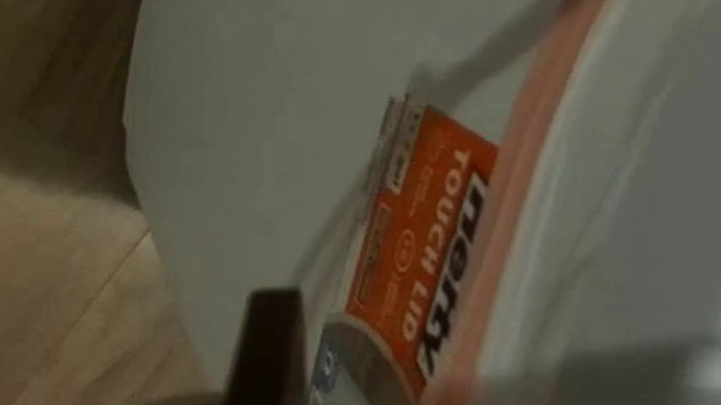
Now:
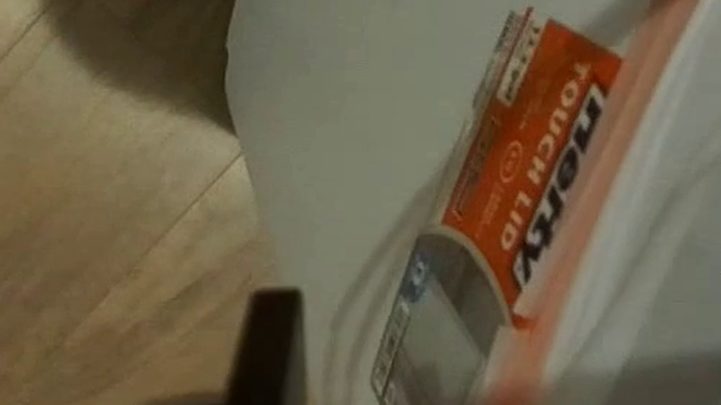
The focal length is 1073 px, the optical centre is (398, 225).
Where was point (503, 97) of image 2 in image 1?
[391, 184]
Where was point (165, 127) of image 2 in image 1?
[69, 210]
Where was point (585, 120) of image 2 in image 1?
[470, 209]
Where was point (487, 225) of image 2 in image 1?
[389, 315]
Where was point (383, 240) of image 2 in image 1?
hidden
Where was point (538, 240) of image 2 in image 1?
[438, 331]
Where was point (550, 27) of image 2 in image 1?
[428, 113]
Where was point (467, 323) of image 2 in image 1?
out of view
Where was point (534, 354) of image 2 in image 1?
out of view
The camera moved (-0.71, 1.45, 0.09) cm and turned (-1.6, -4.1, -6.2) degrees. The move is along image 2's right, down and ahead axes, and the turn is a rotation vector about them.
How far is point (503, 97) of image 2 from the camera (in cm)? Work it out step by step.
Match in image 1: (391, 184)
Lens distortion: small
With the camera's turn undone = (391, 184) rotated by (1.6, 4.1, 6.2) degrees = (474, 158)
Parallax in y = 158 - 97 = 61 px
Pixels from centre = 158 - 225 = -67 px
Depth = (focal length * move down - pixels from centre * move ahead) / parallax = (1073 * 1.45 - (-67) * 0.09) / 61 = (1555.85 - (-6.03)) / 61 = 1561.88 / 61 = 25.6 cm
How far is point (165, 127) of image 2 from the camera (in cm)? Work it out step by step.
Match in image 1: (69, 210)
Lens distortion: small
With the camera's turn undone = (69, 210) rotated by (1.6, 4.1, 6.2) degrees = (156, 150)
Parallax in y = 150 - 127 = 23 px
Pixels from centre = 150 - 225 = -75 px
Depth = (focal length * move down - pixels from centre * move ahead) / parallax = (1073 * 1.45 - (-75) * 0.09) / 23 = (1555.85 - (-6.75)) / 23 = 1562.6 / 23 = 67.9 cm
